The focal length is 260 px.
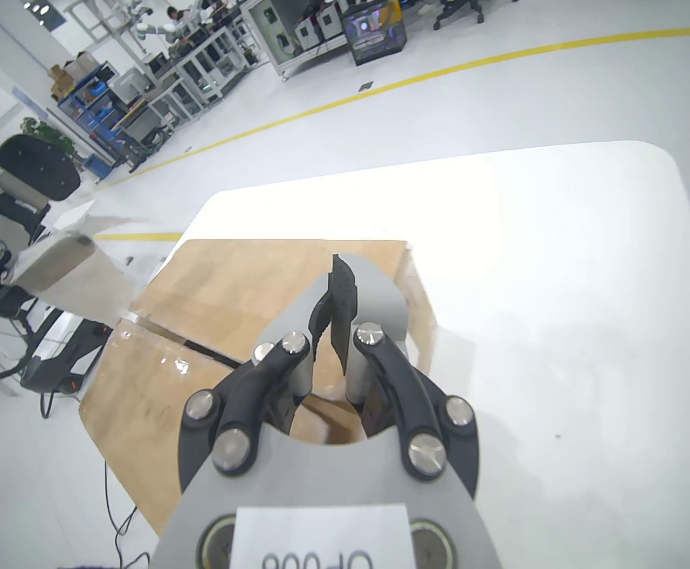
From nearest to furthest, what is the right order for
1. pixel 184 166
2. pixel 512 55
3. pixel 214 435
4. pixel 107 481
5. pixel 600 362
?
pixel 214 435, pixel 600 362, pixel 107 481, pixel 512 55, pixel 184 166

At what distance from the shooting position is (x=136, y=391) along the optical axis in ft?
0.76

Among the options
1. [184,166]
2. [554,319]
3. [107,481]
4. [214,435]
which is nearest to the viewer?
[214,435]

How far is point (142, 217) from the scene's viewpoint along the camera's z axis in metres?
2.92

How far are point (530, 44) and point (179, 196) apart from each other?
3.21 metres

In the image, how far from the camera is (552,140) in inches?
42.01

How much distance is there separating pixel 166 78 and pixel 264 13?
7.334 feet

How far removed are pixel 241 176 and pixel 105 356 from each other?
2255 millimetres

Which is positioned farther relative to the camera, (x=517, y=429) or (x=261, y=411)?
(x=517, y=429)

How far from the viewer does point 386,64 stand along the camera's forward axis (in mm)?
2162

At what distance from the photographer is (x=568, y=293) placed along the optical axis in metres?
0.26

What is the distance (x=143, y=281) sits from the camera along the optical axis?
208.3cm

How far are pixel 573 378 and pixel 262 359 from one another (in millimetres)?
290

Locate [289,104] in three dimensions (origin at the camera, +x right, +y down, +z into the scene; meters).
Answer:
(-0.483, -1.784, 2.657)

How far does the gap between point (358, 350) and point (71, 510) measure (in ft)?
7.10

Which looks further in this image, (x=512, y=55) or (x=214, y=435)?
(x=512, y=55)

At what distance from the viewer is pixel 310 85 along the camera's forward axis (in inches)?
105.23

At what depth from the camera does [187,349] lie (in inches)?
8.77

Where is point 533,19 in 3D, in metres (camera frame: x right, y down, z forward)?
(1.406, -1.808, 1.594)

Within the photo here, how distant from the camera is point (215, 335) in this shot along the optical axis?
216mm

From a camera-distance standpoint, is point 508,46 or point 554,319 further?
point 508,46

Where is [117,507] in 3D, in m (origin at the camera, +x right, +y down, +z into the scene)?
(-1.011, 1.082, 1.088)

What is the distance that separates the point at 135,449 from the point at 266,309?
0.516 feet
